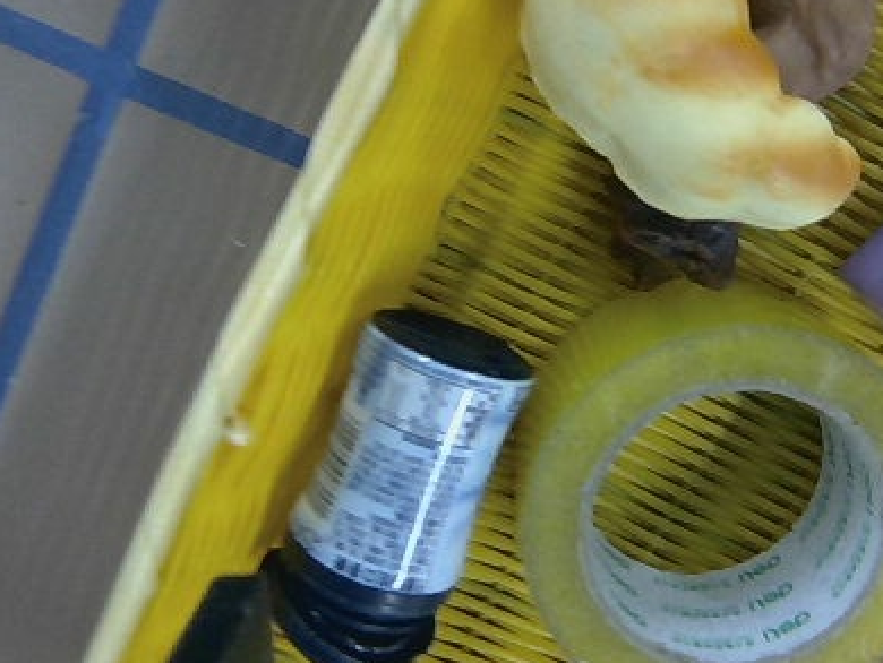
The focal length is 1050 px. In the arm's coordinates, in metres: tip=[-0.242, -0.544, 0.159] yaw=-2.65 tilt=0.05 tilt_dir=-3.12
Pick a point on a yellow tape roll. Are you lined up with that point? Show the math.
Yellow tape roll: pixel (571, 446)
Going straight down, the gripper lands at: (532, 364)
Gap right in the picture ≈ 0.008 m
Gap up in the picture ≈ -0.017 m
Picture right, in the arm's axes = (cos(yaw), sin(yaw)) = (cos(-2.65), sin(-2.65)) = (-0.882, -0.472)
Picture up, in the arm's axes = (-sin(yaw), cos(yaw)) = (0.472, -0.882)
Move = gap right × picture right + gap up × picture up = 0.008 × (-0.882, -0.472) + (-0.017) × (0.472, -0.882) = (-0.015, 0.011) m
Goal = tip + move = (-0.242, -0.544) + (-0.015, 0.011) = (-0.257, -0.533) m
Distance to move = √((-0.015)² + 0.011²) = 0.019 m
Lined up (within 0.02 m)? 0.019 < 0.02, so yes
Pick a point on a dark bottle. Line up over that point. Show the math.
Dark bottle: pixel (404, 480)
Going straight down, the gripper lands at: (532, 364)
Gap right in the picture ≈ -0.034 m
Gap up in the picture ≈ -0.024 m
Picture right, in the arm's axes = (cos(yaw), sin(yaw)) = (cos(-2.65), sin(-2.65)) = (-0.882, -0.472)
Picture up, in the arm's axes = (-sin(yaw), cos(yaw)) = (0.472, -0.882)
Move = gap right × picture right + gap up × picture up = -0.034 × (-0.882, -0.472) + (-0.024) × (0.472, -0.882) = (0.019, 0.037) m
Goal = tip + move = (-0.242, -0.544) + (0.019, 0.037) = (-0.223, -0.507) m
Distance to move = √(0.019² + 0.037²) = 0.042 m
Lined up to begin with (within 0.02 m)? 0.042 ≥ 0.02, so no
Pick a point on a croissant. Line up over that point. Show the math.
Croissant: pixel (673, 7)
Going straight down, the gripper lands at: (532, 364)
Gap right in the picture ≈ 0.029 m
Gap up in the picture ≈ 0.091 m
Picture right, in the arm's axes = (cos(yaw), sin(yaw)) = (cos(-2.65), sin(-2.65)) = (-0.882, -0.472)
Picture up, in the arm's axes = (-sin(yaw), cos(yaw)) = (0.472, -0.882)
Move = gap right × picture right + gap up × picture up = 0.029 × (-0.882, -0.472) + 0.091 × (0.472, -0.882) = (0.017, -0.094) m
Goal = tip + move = (-0.242, -0.544) + (0.017, -0.094) = (-0.225, -0.638) m
Distance to move = √(0.017² + (-0.094)²) = 0.096 m
Lined up to begin with (within 0.02 m)? 0.096 ≥ 0.02, so no
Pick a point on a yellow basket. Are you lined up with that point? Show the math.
Yellow basket: pixel (388, 98)
Going straight down, the gripper lands at: (532, 364)
Gap right in the picture ≈ -0.034 m
Gap up in the picture ≈ 0.073 m
Picture right, in the arm's axes = (cos(yaw), sin(yaw)) = (cos(-2.65), sin(-2.65)) = (-0.882, -0.472)
Picture up, in the arm's axes = (-sin(yaw), cos(yaw)) = (0.472, -0.882)
Move = gap right × picture right + gap up × picture up = -0.034 × (-0.882, -0.472) + 0.073 × (0.472, -0.882) = (0.064, -0.048) m
Goal = tip + move = (-0.242, -0.544) + (0.064, -0.048) = (-0.178, -0.592) m
Distance to move = √(0.064² + (-0.048)²) = 0.080 m
Lined up (within 0.02 m)? 0.080 ≥ 0.02, so no
